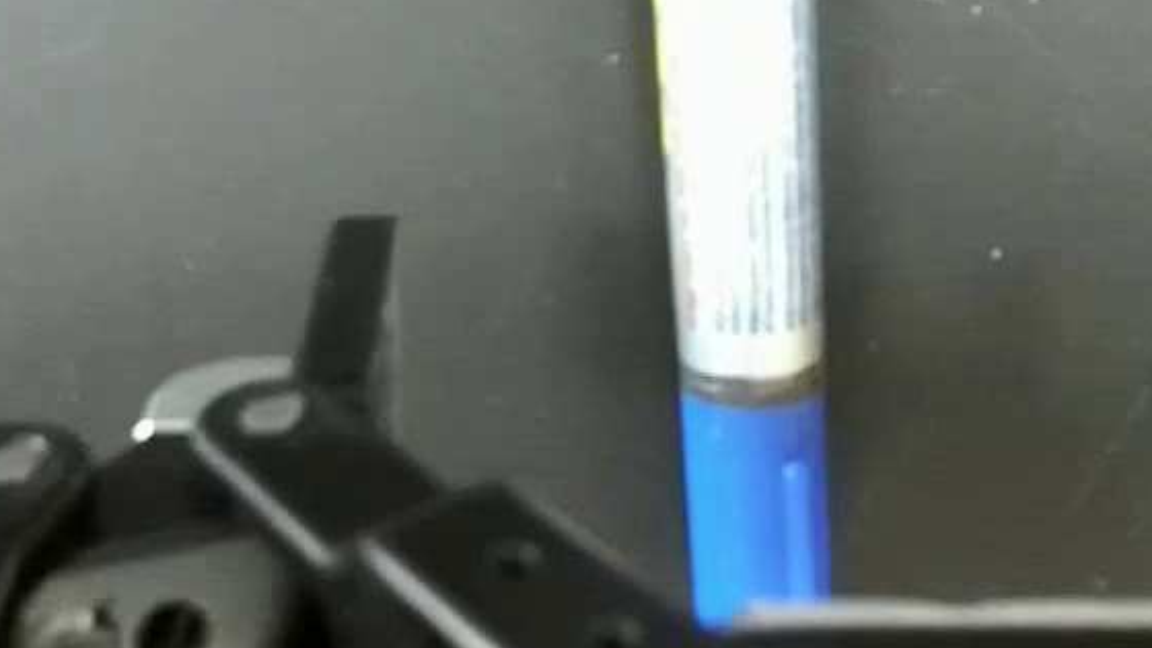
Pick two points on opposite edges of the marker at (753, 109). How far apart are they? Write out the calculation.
True span ≈ 1.9 cm
Edge pixels: (658, 112), (817, 108)
Apparent span = sqrt((817 - 658)^2 + (112 - 108)^2) = 159 px
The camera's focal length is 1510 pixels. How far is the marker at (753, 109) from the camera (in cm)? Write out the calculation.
Depth = focal length * true span / apparent span = 1510 * 1.9 / 159 = 18.0 cm
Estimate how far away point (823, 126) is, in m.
0.192
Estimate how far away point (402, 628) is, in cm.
9.0
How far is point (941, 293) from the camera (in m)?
0.197
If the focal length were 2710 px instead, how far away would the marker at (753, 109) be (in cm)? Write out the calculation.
Depth = focal length * true span / apparent span = 2710 * 1.9 / 159 = 32.4 cm
